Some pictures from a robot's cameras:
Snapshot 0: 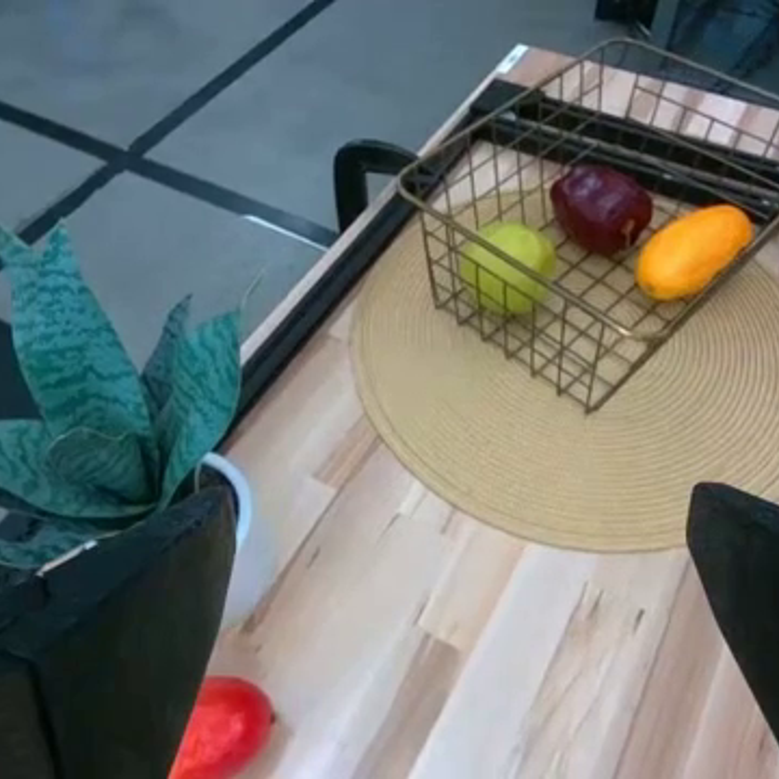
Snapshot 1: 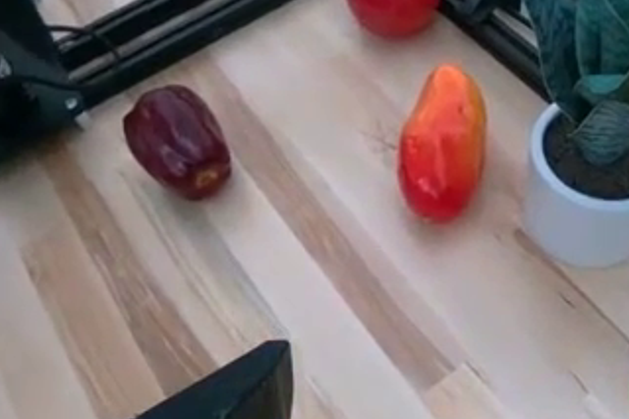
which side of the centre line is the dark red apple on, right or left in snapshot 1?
left
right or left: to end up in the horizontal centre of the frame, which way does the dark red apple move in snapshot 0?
left
